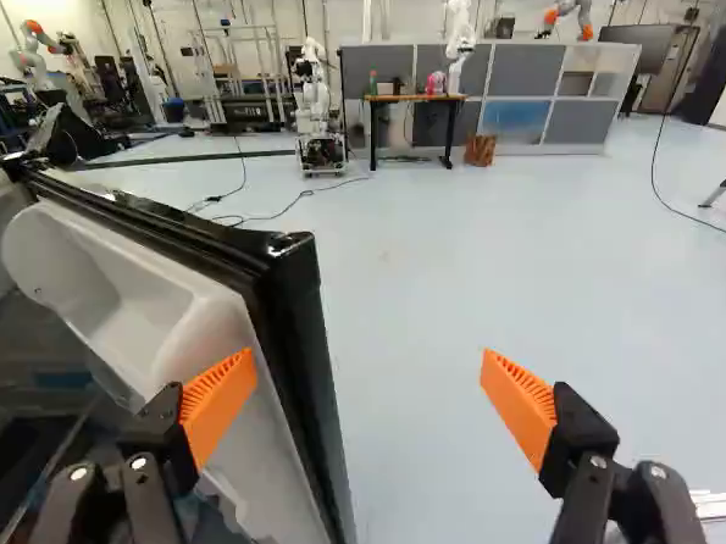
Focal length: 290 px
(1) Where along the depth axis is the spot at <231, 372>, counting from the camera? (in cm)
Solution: 15.2
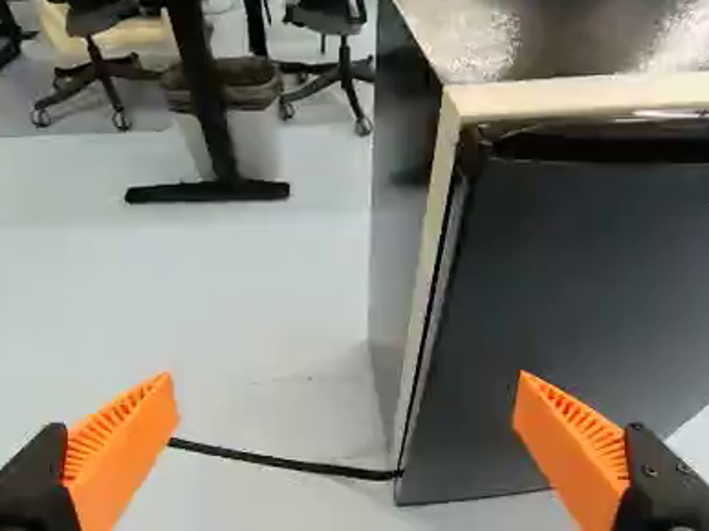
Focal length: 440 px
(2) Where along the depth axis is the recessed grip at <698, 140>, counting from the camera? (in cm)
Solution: 32.8
